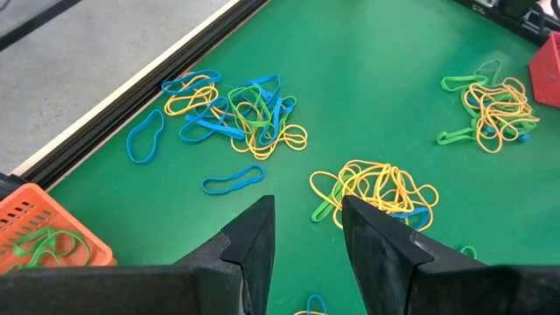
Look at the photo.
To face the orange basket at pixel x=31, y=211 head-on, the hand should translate 25.8 cm to the left and 8.7 cm down.
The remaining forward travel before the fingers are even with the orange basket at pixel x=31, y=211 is 14.5 cm.
